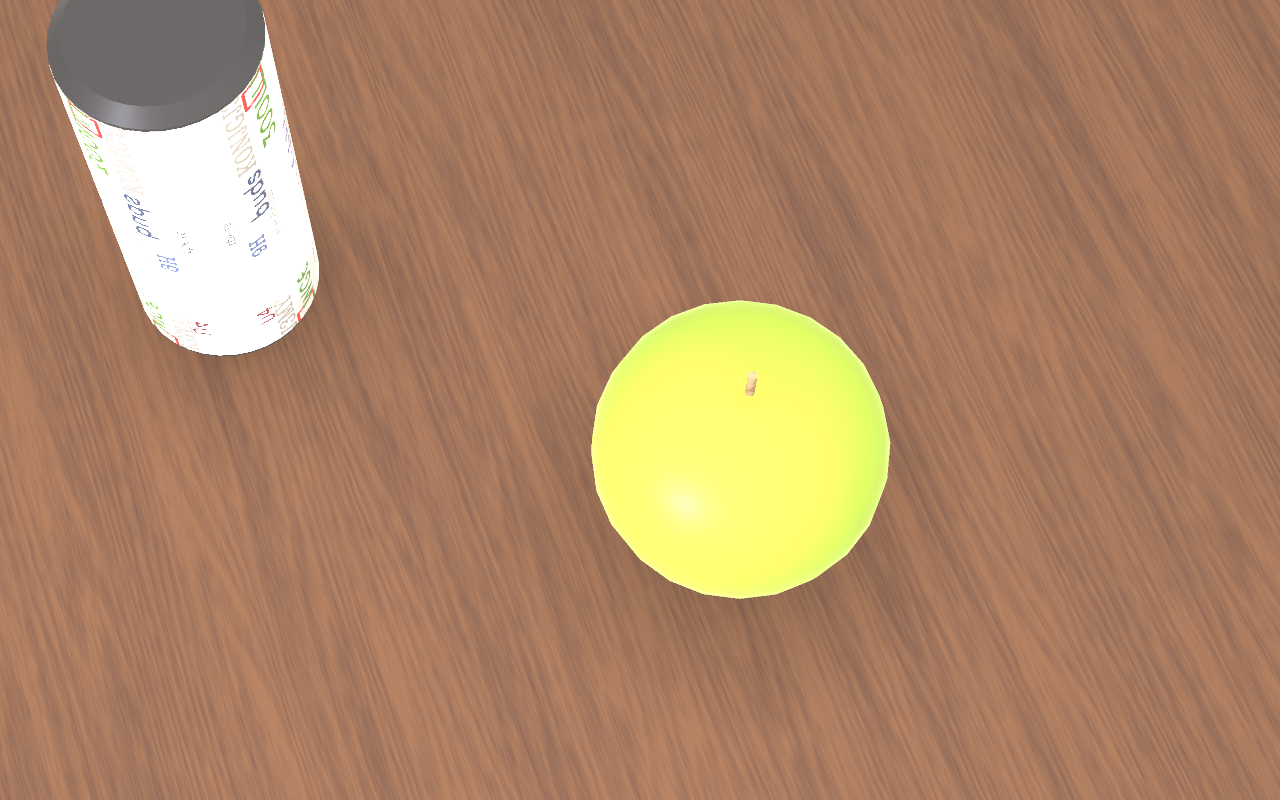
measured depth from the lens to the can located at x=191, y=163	54.9 centimeters
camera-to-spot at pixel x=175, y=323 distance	63.2 centimeters
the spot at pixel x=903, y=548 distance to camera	63.2 centimeters
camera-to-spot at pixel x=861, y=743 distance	60.8 centimeters
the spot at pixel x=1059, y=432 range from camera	64.8 centimeters
